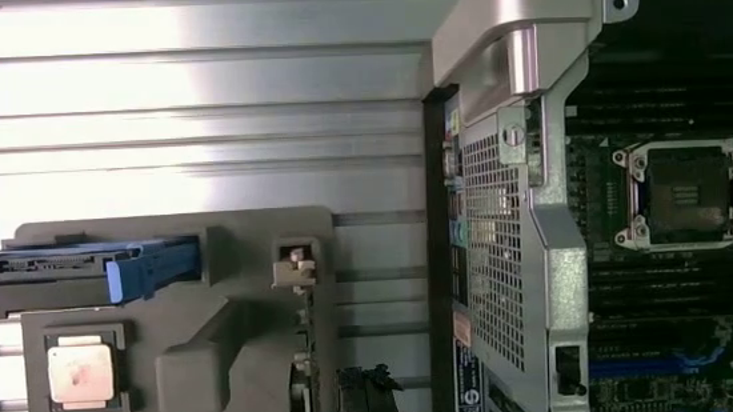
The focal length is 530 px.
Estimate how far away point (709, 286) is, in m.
0.360
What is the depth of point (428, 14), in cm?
36.8
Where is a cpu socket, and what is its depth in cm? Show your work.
Pixel: (685, 186)
Edges: (681, 142), (684, 248)
Apparent size = √((684 - 681)² + (248 - 142)²) = 106 px
Real size ≈ 7.3 cm
Depth = focal length · real size / apparent size = 530 · 7.3 / 106 = 36.5 cm
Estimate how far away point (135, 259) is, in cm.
21.7
